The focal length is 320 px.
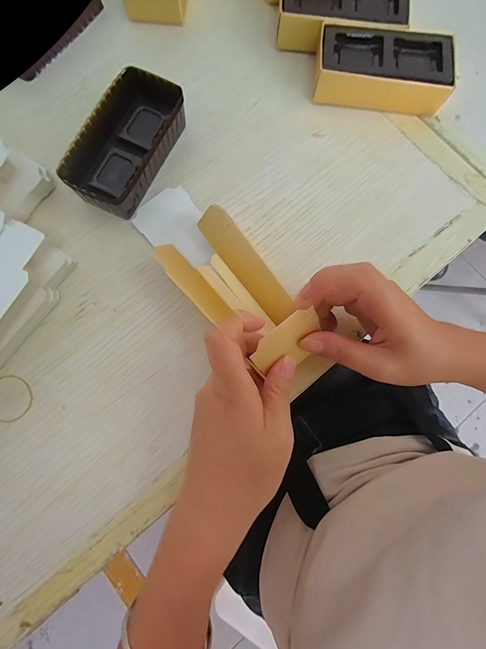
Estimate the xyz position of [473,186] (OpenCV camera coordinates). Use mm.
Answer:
(204, -122, 281)

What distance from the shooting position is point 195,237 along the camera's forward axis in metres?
0.265

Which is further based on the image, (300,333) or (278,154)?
(278,154)

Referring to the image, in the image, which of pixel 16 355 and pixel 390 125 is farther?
pixel 390 125

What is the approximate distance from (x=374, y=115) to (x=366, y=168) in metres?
0.057

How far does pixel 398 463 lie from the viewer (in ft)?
1.062

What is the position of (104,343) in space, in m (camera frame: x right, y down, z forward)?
(-0.110, 0.015, 0.251)

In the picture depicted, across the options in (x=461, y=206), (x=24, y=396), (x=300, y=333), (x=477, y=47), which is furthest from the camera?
(x=477, y=47)

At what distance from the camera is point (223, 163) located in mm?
284

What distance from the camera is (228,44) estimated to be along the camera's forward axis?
0.308 m

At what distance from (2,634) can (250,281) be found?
297 mm

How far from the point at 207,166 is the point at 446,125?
225 mm

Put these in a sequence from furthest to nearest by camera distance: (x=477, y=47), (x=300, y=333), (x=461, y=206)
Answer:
(x=477, y=47) > (x=461, y=206) > (x=300, y=333)

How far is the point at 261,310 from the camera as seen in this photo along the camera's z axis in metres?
0.251

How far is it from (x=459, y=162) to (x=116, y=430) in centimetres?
37.4

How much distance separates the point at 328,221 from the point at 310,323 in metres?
0.114

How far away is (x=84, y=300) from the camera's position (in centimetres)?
25.8

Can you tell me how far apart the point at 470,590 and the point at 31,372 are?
1.036 feet

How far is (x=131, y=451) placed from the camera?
0.776ft

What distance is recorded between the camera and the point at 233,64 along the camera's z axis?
11.94 inches

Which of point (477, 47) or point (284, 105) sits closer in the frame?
point (284, 105)

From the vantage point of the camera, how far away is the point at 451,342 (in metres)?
0.214

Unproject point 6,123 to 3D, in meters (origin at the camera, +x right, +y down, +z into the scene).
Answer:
(-0.215, -0.183, 0.288)
